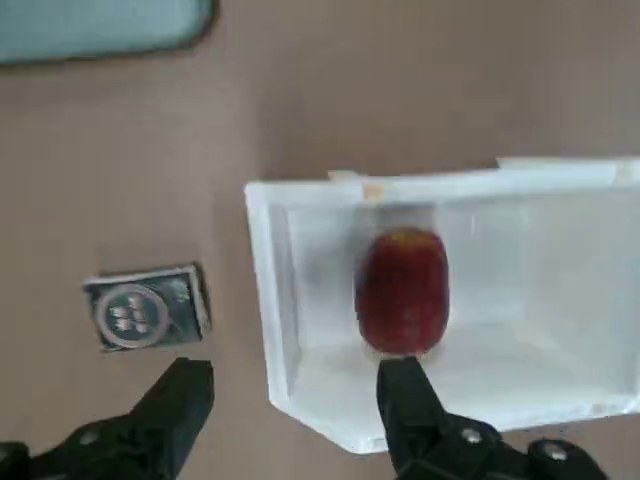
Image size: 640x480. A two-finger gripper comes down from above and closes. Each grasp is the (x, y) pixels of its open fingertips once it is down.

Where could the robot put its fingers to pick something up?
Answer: [[142, 254], [160, 350]]

